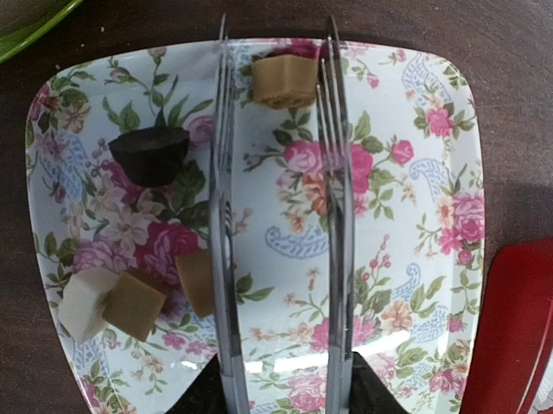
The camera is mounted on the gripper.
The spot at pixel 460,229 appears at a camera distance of 0.14 m.
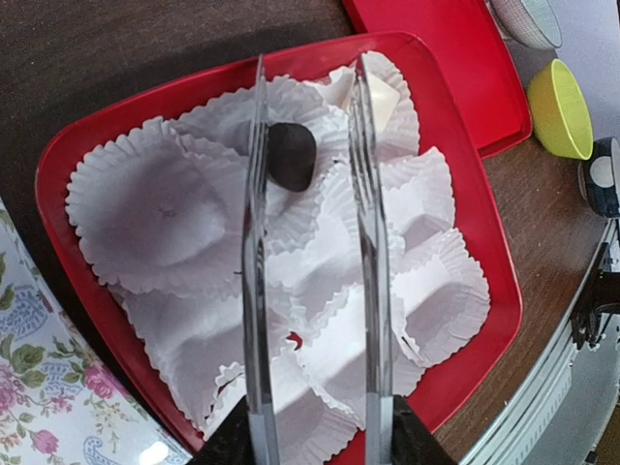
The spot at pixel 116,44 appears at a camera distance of 0.13 m.
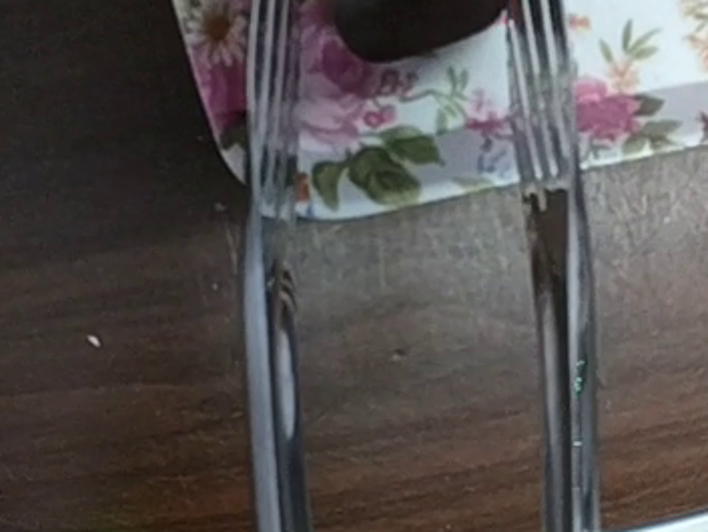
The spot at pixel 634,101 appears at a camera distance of 0.14 m.
